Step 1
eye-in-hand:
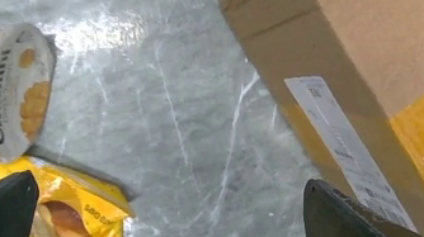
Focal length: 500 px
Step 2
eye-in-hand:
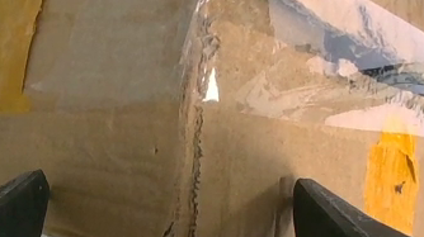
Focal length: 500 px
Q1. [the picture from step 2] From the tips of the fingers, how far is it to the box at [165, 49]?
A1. approx 4.3cm

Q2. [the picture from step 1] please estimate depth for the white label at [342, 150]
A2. Around 30.0cm.

